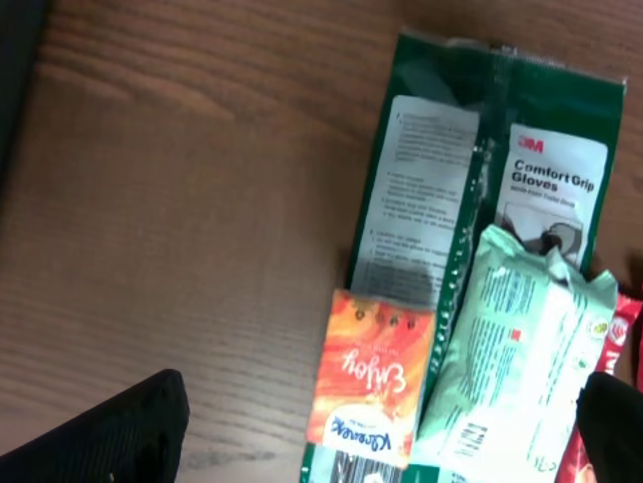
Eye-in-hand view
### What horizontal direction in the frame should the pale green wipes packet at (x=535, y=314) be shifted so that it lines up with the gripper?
left

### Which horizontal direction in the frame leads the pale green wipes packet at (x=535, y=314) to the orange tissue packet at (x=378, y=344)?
left

